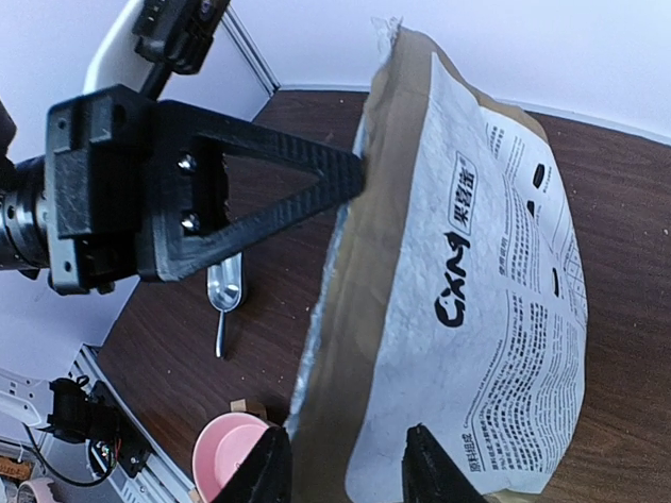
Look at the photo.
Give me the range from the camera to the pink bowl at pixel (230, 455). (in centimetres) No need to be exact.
37 cm
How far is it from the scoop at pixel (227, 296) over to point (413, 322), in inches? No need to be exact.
16 in
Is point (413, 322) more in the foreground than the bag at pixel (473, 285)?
Yep
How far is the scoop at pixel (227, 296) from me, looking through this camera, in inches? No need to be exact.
19 in
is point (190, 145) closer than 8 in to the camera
Yep
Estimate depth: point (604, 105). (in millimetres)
413 mm
